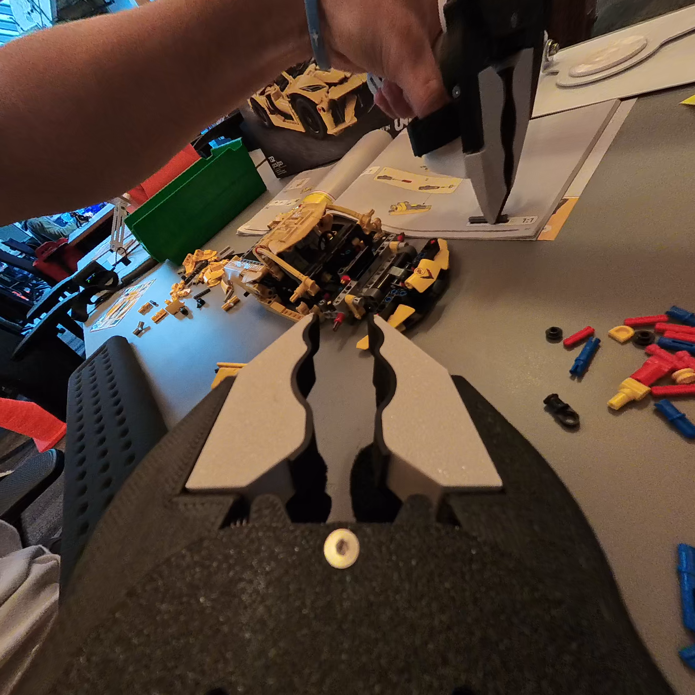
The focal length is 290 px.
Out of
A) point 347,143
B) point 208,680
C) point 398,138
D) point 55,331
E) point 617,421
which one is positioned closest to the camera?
point 208,680

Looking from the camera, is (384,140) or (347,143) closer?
(384,140)

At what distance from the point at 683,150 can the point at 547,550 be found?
0.302m

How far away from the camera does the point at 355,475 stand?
17.0 centimetres

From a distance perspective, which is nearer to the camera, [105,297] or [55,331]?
[105,297]

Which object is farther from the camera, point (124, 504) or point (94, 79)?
point (94, 79)

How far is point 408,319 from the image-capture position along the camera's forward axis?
0.217 meters

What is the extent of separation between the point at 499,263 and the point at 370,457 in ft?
0.553

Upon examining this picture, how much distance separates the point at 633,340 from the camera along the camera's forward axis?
0.146 metres

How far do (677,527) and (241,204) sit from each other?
74.2cm

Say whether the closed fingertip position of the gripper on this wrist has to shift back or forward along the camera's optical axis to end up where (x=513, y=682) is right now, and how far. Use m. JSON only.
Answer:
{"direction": "back", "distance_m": 0.115}

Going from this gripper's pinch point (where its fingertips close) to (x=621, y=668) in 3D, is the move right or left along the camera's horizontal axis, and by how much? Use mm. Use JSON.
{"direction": "right", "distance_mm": 39}

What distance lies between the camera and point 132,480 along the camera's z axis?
64 mm

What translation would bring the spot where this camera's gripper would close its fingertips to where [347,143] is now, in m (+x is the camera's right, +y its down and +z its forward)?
(0.001, -0.343, 0.358)

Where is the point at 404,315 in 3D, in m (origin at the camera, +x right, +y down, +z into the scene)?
(0.041, -0.023, 0.209)

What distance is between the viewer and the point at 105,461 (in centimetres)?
25.8

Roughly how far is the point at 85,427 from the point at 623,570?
17.10 inches

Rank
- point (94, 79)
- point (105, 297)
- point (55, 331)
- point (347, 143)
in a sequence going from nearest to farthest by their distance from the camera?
point (94, 79)
point (347, 143)
point (105, 297)
point (55, 331)

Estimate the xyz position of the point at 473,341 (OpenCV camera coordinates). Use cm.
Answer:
(8.1, -0.4, 18.8)

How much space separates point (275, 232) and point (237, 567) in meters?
0.276

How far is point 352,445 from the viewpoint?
7.20 inches

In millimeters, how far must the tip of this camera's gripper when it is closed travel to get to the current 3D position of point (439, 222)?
190

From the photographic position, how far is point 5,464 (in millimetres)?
2151

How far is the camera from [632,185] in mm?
205

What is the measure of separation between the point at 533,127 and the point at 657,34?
14.7 centimetres

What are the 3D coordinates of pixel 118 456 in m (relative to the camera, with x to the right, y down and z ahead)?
(-0.198, 0.095, 0.252)

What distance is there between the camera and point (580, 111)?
0.934 feet
